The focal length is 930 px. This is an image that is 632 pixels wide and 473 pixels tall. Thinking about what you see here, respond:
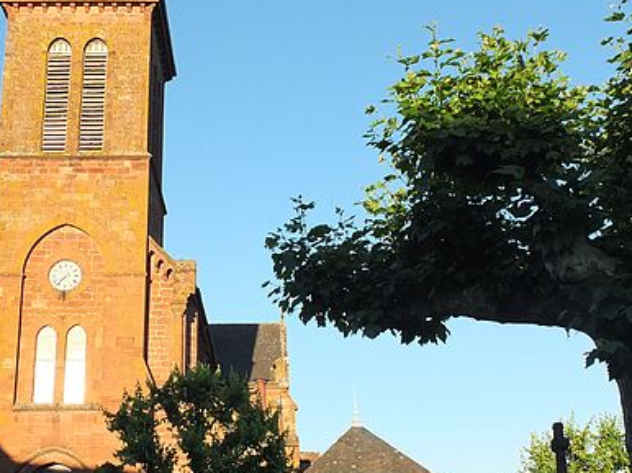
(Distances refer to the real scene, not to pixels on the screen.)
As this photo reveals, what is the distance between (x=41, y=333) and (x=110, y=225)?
398cm

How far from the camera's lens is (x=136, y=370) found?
89.3ft

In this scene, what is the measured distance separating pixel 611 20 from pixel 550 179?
1.81 metres

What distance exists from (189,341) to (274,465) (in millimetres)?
9983

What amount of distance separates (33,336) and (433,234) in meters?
20.8

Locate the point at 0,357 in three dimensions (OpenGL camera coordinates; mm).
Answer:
(-9502, -3649, -27577)

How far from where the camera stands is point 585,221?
353 inches

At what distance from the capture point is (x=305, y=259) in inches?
420

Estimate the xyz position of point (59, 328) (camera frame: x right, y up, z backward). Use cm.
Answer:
(-785, -281, -2814)

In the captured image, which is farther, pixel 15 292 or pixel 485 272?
pixel 15 292

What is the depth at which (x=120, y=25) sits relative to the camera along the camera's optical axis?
3225cm

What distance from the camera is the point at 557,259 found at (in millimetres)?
9199

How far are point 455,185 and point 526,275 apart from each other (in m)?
1.19

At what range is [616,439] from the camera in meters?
36.2

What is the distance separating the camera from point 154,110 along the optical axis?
34608 millimetres

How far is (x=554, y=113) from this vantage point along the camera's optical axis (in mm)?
9403

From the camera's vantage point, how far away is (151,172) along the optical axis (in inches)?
1225

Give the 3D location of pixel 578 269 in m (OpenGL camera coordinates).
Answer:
(2.51, -0.32, -9.07)

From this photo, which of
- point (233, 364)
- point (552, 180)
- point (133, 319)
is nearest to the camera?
point (552, 180)

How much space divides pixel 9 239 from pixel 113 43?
25.8ft

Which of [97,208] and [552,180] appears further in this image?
[97,208]

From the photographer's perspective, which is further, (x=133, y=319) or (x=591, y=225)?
(x=133, y=319)

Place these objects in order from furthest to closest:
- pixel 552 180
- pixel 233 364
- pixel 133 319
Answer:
pixel 233 364 → pixel 133 319 → pixel 552 180
